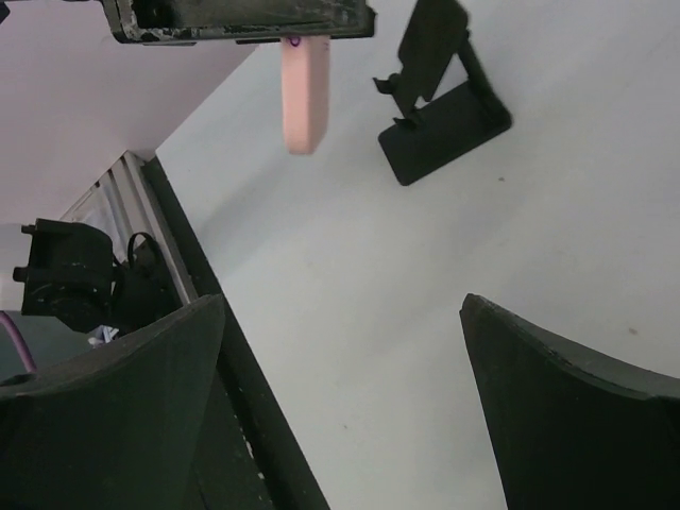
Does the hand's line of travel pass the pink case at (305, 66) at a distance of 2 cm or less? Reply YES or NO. NO
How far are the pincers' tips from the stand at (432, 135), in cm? 29.4 cm
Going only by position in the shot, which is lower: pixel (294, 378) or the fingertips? pixel (294, 378)
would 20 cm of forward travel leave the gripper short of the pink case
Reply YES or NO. NO
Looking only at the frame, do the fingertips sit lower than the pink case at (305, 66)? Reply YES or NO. YES
